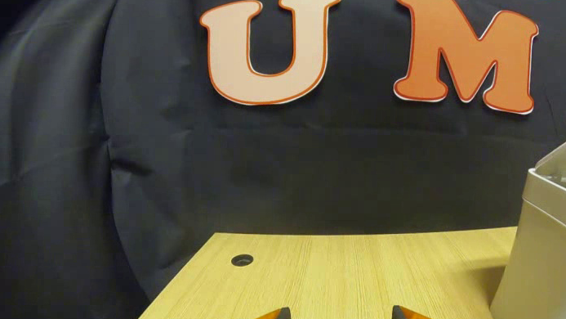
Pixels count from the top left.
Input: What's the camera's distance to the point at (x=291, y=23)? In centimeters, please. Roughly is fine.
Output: It's roughly 49 centimeters from the lens.
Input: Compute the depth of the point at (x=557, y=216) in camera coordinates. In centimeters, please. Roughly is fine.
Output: Its depth is about 17 centimeters.
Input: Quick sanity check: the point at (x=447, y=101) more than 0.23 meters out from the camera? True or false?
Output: true
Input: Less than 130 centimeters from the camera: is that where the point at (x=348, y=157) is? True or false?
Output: true
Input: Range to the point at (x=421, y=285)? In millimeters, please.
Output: Its depth is about 389 millimeters.
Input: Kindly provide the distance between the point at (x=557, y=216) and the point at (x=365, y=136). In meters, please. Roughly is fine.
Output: They're about 0.40 meters apart.
